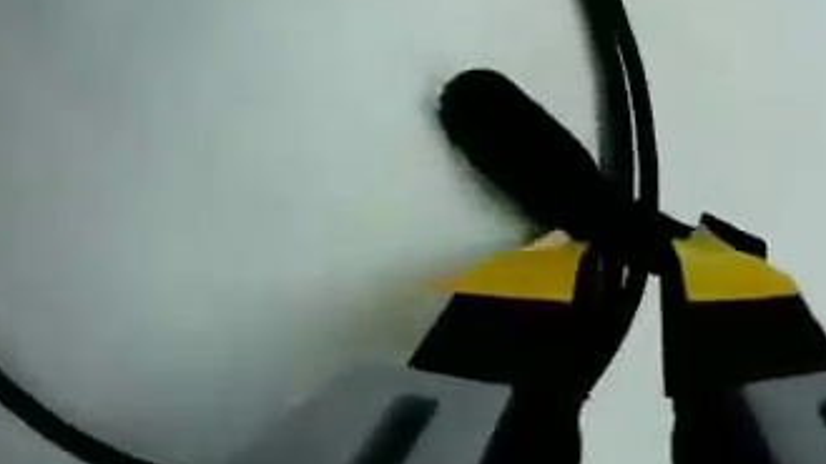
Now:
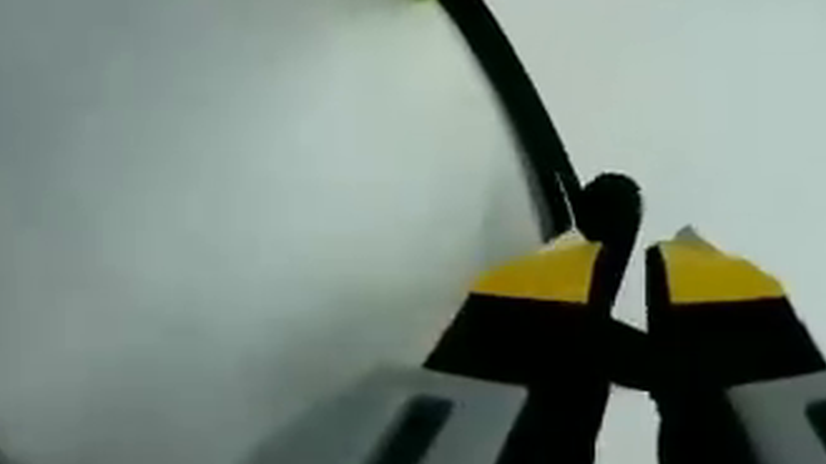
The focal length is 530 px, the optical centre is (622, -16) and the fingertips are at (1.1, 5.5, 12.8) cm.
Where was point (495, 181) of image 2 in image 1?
[555, 45]
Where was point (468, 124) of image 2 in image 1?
out of view
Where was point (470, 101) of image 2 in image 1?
out of view
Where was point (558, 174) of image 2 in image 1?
[619, 46]
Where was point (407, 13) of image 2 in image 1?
out of view
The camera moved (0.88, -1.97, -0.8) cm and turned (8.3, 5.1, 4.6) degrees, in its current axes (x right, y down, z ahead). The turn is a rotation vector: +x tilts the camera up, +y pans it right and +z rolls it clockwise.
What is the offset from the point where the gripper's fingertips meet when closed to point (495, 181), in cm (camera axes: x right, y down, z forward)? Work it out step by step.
Same point in image 1: (555, 45)
Lens distortion: too large to triangulate
Depth ≈ 14.5 cm
Right of the camera ≈ -3.7 cm
Down from the camera ≈ 5.8 cm
From the fingertips = (right, down, depth) - fingertips = (-3.7, 5.8, 14.5) - (1.1, 5.5, 12.8) = (-4.8, 0.3, 1.7) cm
Between the fingers? no
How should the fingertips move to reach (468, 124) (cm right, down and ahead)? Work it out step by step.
Same point in image 1: out of view, so can't triangulate
Depth ≈ 14.9 cm
Right of the camera ≈ -4.6 cm
Down from the camera ≈ 4.1 cm
From the fingertips = (right, down, depth) - fingertips = (-4.6, 4.1, 14.9) - (1.1, 5.5, 12.8) = (-5.7, -1.4, 2.1) cm
Between the fingers? no
